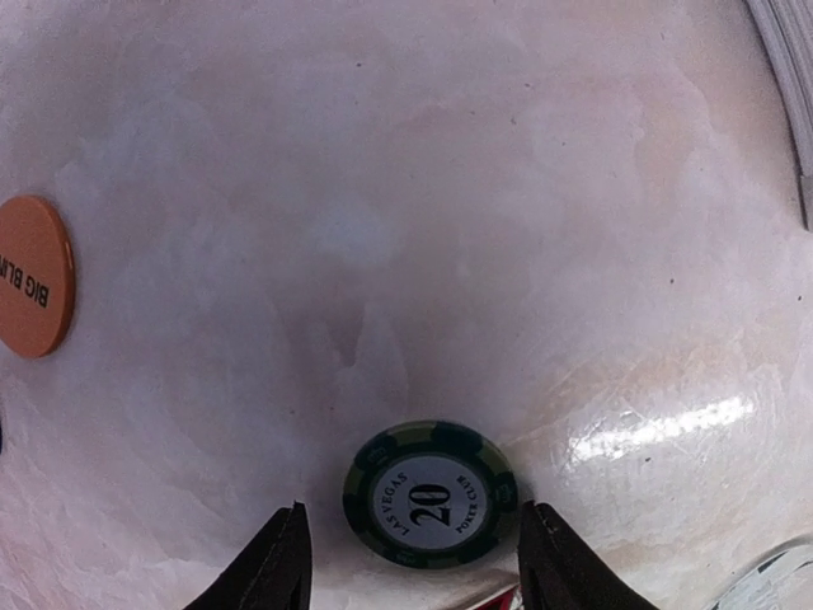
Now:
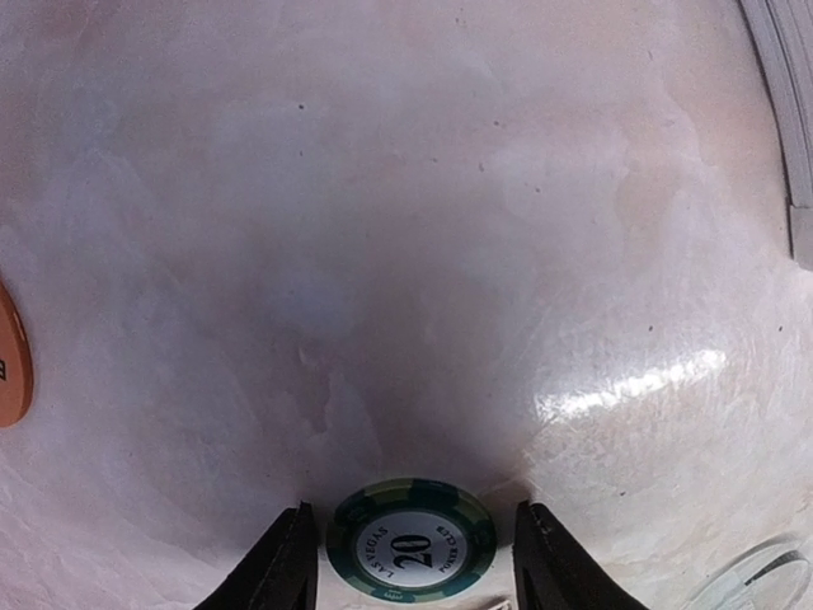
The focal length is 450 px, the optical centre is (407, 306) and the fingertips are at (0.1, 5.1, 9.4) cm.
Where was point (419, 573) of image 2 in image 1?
[435, 532]
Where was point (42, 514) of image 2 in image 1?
[55, 454]
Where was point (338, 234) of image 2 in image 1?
[384, 173]
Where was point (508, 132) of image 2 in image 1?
[537, 93]
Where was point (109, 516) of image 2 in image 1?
[125, 457]
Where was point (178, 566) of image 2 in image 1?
[186, 515]
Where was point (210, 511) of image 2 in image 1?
[228, 452]
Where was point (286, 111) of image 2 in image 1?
[345, 67]
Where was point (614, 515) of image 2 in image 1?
[637, 484]
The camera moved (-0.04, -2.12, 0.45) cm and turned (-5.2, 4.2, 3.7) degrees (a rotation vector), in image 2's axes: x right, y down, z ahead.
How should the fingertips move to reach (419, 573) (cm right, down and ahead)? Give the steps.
Match in image 1: (435, 532)
Lens distortion: too large to triangulate
Estimated depth ≈ 9.7 cm
Right of the camera ≈ 0.3 cm
Down from the camera ≈ 6.5 cm
From the fingertips = (right, down, depth) - fingertips = (0.3, 6.5, 9.7) - (0.1, 5.1, 9.4) = (0.2, 1.4, 0.3) cm
Between the fingers? maybe
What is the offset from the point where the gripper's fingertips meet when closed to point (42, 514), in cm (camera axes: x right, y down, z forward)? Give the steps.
Match in image 1: (55, 454)
Lens distortion: too large to triangulate
Estimated depth ≈ 10.1 cm
Right of the camera ≈ -11.9 cm
Down from the camera ≈ 6.8 cm
From the fingertips = (right, down, depth) - fingertips = (-11.9, 6.8, 10.1) - (0.1, 5.1, 9.4) = (-12.0, 1.7, 0.7) cm
Between the fingers? no
